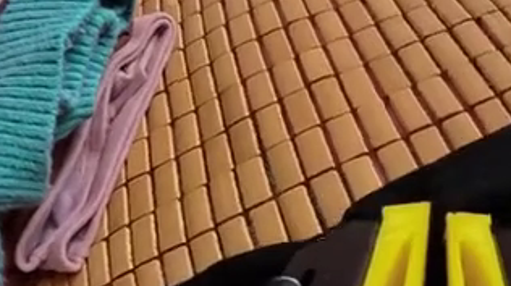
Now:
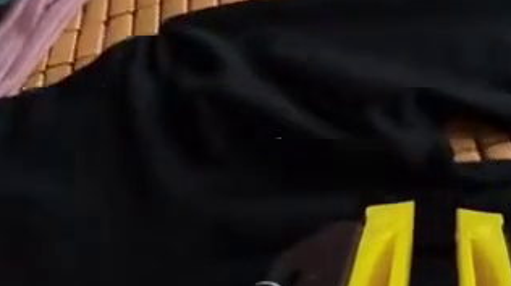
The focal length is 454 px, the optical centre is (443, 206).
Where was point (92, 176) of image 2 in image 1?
[196, 279]
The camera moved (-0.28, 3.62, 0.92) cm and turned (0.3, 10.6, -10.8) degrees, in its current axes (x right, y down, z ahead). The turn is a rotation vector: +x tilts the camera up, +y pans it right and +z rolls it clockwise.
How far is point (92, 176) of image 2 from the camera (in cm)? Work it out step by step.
Match in image 1: (196, 279)
Lens distortion: too large to triangulate
Depth by eye ≈ 26.6 cm
